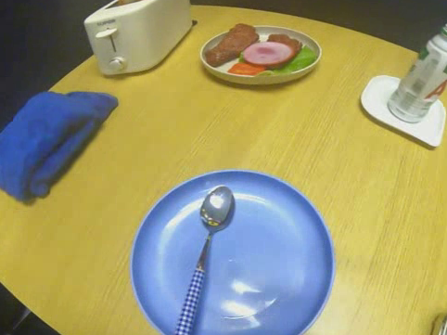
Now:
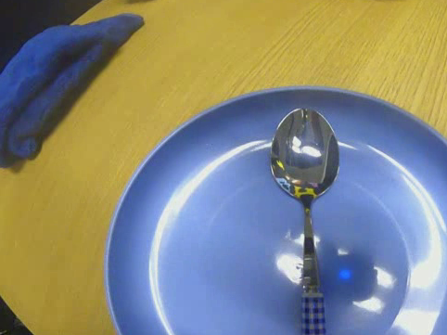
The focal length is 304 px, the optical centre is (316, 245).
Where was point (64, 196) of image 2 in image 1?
[70, 223]
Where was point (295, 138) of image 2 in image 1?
[204, 196]
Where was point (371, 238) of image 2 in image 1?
[241, 245]
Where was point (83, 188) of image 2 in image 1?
[85, 219]
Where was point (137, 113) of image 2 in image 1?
[119, 176]
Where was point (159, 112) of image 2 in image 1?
[133, 177]
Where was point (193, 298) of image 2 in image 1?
[152, 276]
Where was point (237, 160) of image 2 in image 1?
[176, 207]
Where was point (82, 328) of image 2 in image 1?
[79, 304]
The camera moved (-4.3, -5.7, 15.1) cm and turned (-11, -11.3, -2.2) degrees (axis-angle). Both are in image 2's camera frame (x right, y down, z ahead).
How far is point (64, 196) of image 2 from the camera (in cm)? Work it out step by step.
Match in image 1: (70, 223)
Lens distortion: too large to triangulate
Depth ≈ 17.5 cm
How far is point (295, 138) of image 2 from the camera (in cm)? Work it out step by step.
Match in image 1: (204, 196)
Lens distortion: too large to triangulate
Depth ≈ 14.5 cm
